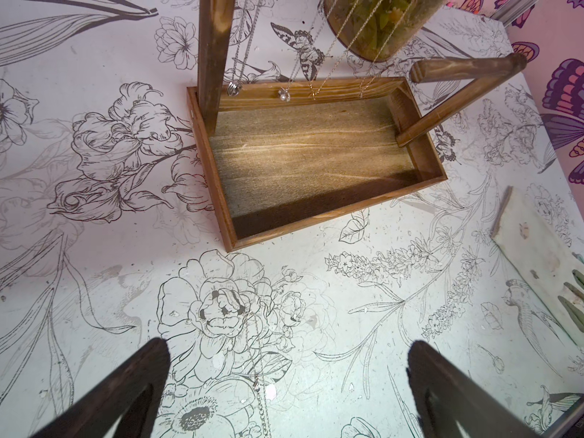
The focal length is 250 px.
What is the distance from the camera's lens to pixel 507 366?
13.78 inches

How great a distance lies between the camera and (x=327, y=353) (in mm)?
261

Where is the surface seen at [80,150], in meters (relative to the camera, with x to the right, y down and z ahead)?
(-0.190, -0.058, 0.218)

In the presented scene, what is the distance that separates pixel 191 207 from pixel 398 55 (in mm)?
419

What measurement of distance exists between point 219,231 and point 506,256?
0.448m

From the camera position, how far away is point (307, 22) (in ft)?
1.171

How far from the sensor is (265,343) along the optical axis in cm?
24.0

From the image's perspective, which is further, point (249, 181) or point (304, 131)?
point (304, 131)

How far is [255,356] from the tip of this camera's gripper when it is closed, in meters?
0.160

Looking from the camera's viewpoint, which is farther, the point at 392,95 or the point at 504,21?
the point at 504,21

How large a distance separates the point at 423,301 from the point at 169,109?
0.370 metres

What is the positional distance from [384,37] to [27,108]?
419 mm

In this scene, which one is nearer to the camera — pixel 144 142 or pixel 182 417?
pixel 182 417

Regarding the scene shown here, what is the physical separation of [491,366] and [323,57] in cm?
46.5

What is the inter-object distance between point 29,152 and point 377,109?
39.9 centimetres

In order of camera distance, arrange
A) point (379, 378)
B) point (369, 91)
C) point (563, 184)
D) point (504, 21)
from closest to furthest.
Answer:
point (379, 378)
point (369, 91)
point (563, 184)
point (504, 21)

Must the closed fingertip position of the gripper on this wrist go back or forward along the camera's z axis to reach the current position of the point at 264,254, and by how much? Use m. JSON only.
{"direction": "forward", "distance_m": 0.162}

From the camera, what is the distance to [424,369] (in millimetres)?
92

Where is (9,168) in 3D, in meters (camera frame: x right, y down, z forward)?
(-0.231, -0.038, 0.197)

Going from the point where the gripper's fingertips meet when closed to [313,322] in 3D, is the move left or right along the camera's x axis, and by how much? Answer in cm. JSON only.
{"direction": "right", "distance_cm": 2.4}

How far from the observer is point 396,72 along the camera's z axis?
0.408m

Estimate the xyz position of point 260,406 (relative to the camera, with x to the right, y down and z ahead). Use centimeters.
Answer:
(-2.9, 16.0, 22.7)

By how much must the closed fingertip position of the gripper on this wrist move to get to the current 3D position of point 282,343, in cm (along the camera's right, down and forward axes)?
(-0.9, 6.7, 15.0)

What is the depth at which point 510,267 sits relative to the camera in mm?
401

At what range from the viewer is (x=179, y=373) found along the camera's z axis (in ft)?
0.688

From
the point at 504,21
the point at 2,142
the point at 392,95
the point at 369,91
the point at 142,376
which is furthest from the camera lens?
the point at 504,21

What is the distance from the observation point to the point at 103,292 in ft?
0.665
